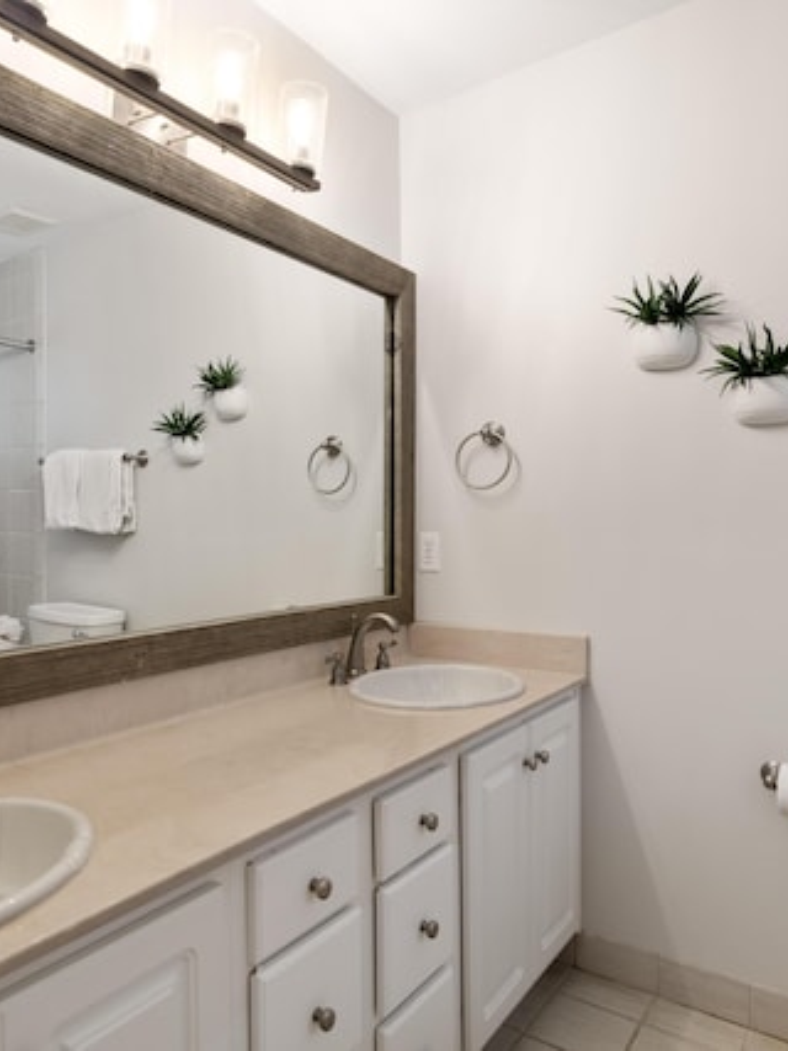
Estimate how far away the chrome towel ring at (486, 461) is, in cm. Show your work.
Edge pixels: (487, 421), (487, 493)
Real span ≈ 20.6 cm
Span in the image = 493 − 421 = 72 px
Focal length ≈ 760 px
Depth = focal length × real span ÷ span in the image = 760 × 20.6 ÷ 72 = 217.4 cm
